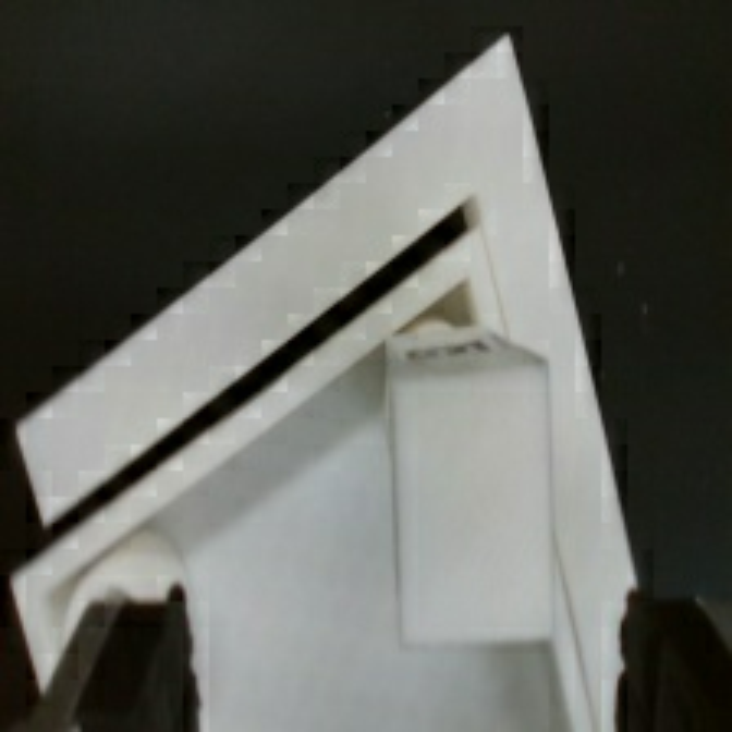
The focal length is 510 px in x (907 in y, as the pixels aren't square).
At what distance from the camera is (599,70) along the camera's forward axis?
0.18 m

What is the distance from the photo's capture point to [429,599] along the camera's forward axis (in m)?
0.10

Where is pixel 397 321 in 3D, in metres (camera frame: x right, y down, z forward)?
(0.008, -0.007, 0.162)

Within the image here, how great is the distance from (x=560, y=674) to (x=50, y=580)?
168 millimetres

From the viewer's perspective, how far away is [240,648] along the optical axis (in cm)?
19.6

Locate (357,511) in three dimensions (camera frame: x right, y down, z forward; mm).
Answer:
(-5, 32, 192)

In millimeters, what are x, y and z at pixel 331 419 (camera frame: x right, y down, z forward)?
(-15, 12, 191)

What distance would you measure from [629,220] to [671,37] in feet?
0.12

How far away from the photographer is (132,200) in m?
0.19

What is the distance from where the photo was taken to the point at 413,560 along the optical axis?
0.10 meters

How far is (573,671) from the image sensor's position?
0.547 ft

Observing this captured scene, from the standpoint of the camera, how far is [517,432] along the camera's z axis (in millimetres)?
102

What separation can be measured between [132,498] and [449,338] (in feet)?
0.36

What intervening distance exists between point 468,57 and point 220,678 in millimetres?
159

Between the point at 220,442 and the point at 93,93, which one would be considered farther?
the point at 93,93

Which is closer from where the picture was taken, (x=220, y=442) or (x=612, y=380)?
(x=220, y=442)

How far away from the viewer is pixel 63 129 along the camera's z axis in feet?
0.62

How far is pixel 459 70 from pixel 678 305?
0.09 m

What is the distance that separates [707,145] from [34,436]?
23.6cm

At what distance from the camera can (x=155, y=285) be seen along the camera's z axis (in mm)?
191
